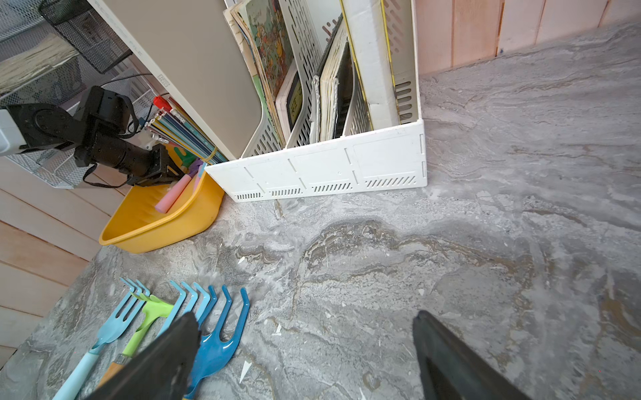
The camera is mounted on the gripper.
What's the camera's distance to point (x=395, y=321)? Around 212 millimeters
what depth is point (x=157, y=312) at Around 351 millimeters
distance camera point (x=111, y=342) Around 358 millimeters
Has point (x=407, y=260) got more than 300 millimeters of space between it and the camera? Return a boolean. False
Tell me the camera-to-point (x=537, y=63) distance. Around 325 millimeters
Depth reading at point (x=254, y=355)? Around 251 millimeters
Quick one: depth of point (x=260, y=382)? Around 231 millimeters
